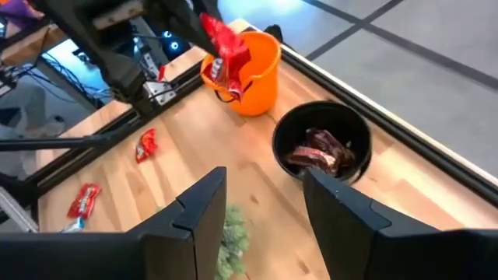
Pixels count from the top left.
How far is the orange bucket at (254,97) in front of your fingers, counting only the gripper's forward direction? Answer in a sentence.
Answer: That'd be 0.413 m.
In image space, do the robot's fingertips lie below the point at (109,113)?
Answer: Yes.
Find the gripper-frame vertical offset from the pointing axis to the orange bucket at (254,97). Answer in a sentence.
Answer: Move the gripper 0.048 m down.
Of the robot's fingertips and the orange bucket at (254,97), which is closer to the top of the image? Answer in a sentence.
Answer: The orange bucket at (254,97) is closer to the top edge than the robot's fingertips.
